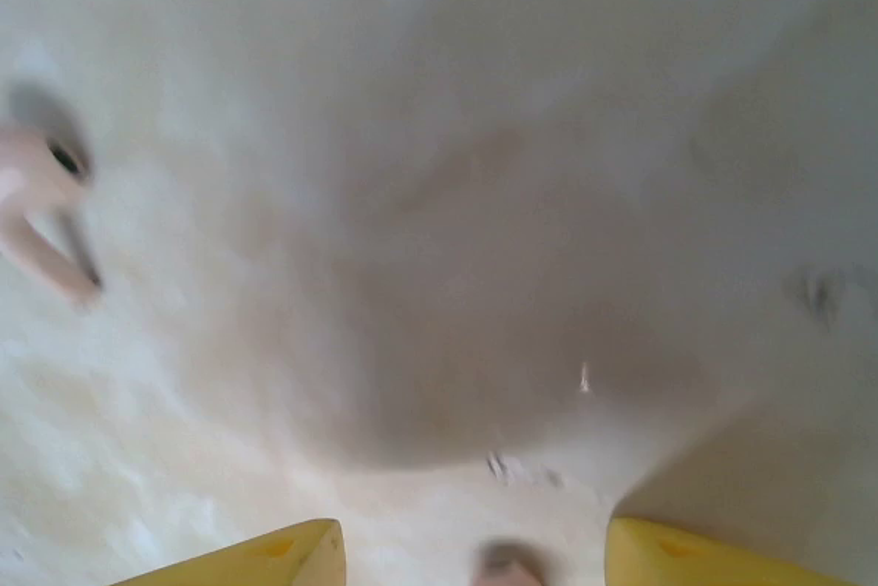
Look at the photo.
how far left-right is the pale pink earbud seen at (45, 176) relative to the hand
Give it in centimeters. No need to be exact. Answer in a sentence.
The side offset from the fingertips to the pale pink earbud seen at (45, 176) works out to 7 centimeters left.
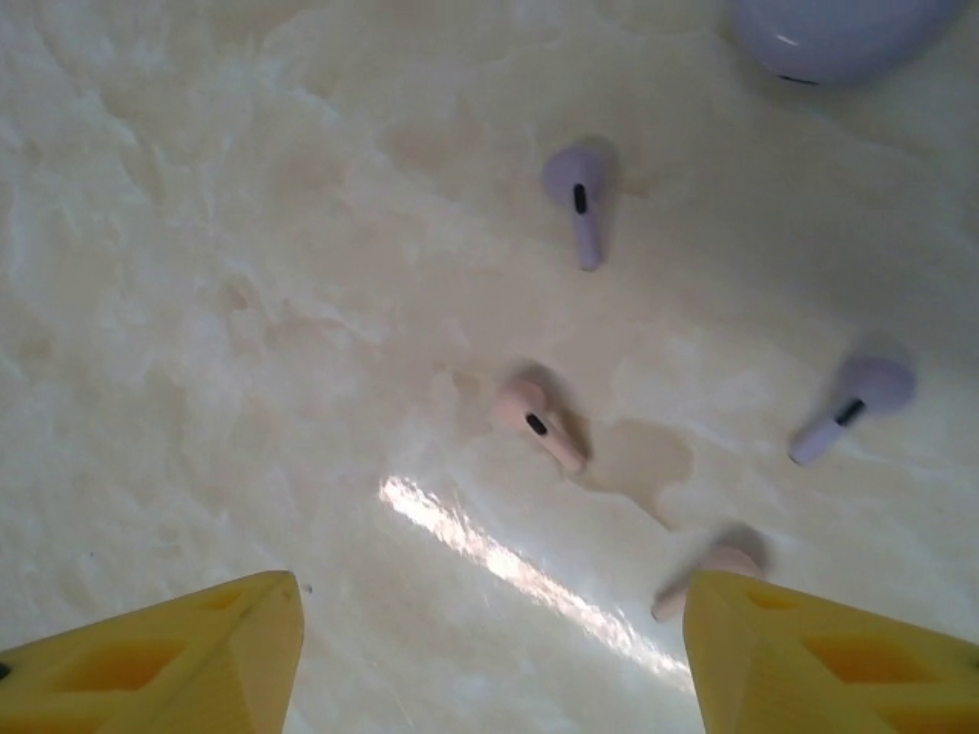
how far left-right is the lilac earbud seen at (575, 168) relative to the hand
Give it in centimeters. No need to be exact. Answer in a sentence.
The side offset from the fingertips to the lilac earbud seen at (575, 168) works out to 2 centimeters right.
